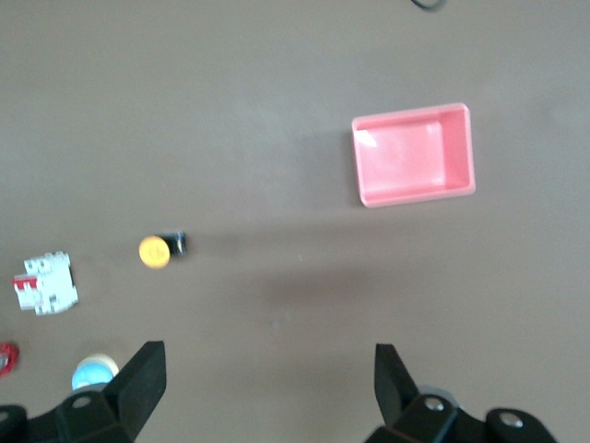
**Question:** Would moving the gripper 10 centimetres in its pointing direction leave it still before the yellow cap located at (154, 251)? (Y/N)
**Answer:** Y.

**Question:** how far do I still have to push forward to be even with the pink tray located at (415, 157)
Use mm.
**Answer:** 364 millimetres from the fingertips.

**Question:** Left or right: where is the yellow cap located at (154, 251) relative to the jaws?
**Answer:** Left.

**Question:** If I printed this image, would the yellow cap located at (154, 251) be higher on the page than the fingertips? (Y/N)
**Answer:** Y.

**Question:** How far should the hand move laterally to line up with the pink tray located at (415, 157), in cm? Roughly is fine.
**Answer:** 18 centimetres to the right.

